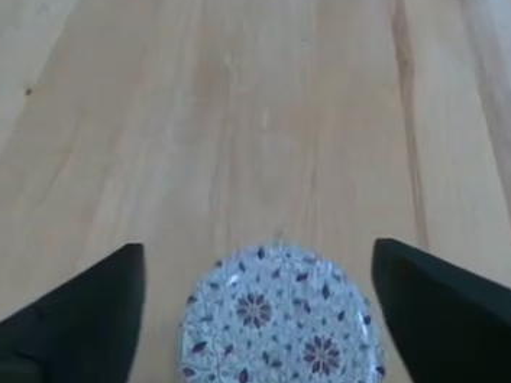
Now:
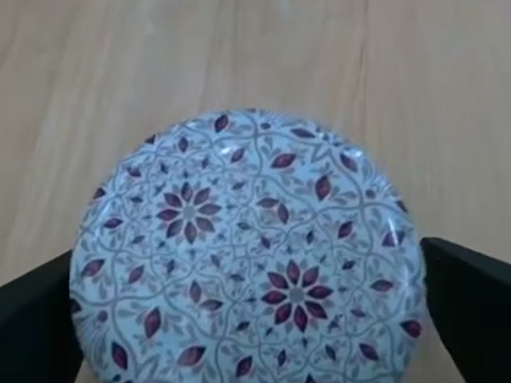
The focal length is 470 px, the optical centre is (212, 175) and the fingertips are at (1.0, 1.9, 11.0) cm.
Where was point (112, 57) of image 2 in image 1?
[148, 162]
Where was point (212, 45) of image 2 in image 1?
[217, 164]
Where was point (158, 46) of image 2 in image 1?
[180, 160]
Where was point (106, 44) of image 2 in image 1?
[144, 152]
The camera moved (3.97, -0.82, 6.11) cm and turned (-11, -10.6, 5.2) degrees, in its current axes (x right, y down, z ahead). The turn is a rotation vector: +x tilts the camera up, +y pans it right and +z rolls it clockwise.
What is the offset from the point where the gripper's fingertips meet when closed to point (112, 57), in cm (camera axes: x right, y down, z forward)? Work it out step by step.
Match in image 1: (148, 162)
Lens distortion: small
With the camera's turn undone = (148, 162) rotated by (11, 10.6, -5.2) degrees = (230, 72)
Shift in x = 230 - 112 = 118 px
Pixels from centre = 230 - 212 = 18 px
Depth = (focal length × move right - pixels from centre × move ahead) / shift = (470 × 3.97 - 18 × 6.11) / 118 = (1865.9 - 109.98) / 118 = 1755.92 / 118 = 14.9 cm
Right of the camera = (x - centre x) × depth / focal length = (112 - 212) × 14.9 / 470 = -3.2 cm
Down from the camera = (y - centre y) × depth / focal length = (57 - 175) × 14.9 / 470 = -3.7 cm
From the fingertips = (right, down, depth) - fingertips = (-3.2, -3.7, 14.9) - (1.0, 1.9, 11.0) = (-4.2, -5.6, 3.9) cm
Between the fingers? no
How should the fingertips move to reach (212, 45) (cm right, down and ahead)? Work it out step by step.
Match in image 1: (217, 164)
Lens distortion: small
With the camera's turn undone = (217, 164) rotated by (11, 10.6, -5.2) degrees = (301, 66)
Shift in x = 301 - 212 = 89 px
Pixels from centre = 301 - 212 = 89 px
Depth = (focal length × move right - pixels from centre × move ahead) / shift = (470 × 3.97 - 89 × 6.11) / 89 = (1865.9 - 543.79) / 89 = 1322.11 / 89 = 14.9 cm
Right of the camera = (x - centre x) × depth / focal length = (212 - 212) × 14.9 / 470 = 0.0 cm
Down from the camera = (y - centre y) × depth / focal length = (45 - 175) × 14.9 / 470 = -4.1 cm
From the fingertips = (right, down, depth) - fingertips = (0.0, -4.1, 14.9) - (1.0, 1.9, 11.0) = (-1.0, -6.0, 3.9) cm
Between the fingers? no
